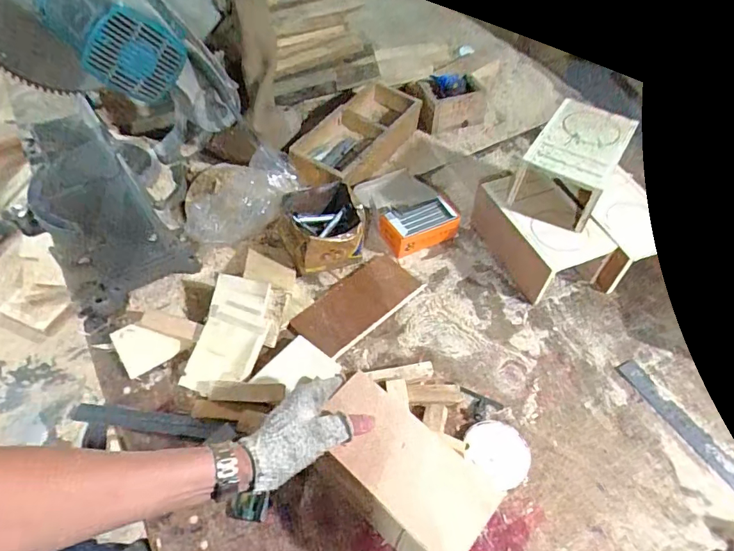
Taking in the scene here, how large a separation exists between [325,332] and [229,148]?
1.326 ft

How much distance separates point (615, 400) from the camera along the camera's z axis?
643mm

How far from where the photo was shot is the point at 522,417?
0.627 m

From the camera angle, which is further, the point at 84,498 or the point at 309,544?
the point at 309,544

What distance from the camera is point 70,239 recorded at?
2.470 feet

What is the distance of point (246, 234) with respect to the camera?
0.791 metres

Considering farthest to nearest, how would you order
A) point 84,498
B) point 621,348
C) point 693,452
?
point 621,348, point 693,452, point 84,498

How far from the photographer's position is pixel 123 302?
2.368 ft

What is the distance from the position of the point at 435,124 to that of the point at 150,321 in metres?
0.628

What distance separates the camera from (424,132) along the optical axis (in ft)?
3.090

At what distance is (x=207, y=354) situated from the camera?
657 mm

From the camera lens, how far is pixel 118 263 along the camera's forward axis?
72.7 centimetres

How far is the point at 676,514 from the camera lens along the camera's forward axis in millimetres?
559

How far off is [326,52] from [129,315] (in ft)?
1.924

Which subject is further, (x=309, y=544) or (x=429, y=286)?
(x=429, y=286)

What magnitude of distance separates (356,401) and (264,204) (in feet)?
1.263

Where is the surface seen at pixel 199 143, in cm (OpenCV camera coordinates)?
(-30.4, -23.9, 85.8)

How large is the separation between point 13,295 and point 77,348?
1.060 feet

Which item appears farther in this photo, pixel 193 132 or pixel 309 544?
pixel 193 132

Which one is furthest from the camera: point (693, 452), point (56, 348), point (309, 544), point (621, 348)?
point (56, 348)

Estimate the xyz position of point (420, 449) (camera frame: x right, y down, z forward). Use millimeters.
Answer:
(57, 184, 501)

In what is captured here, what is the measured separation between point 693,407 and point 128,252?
84.1 centimetres

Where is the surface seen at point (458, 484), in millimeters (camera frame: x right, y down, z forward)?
(93, 213, 483)
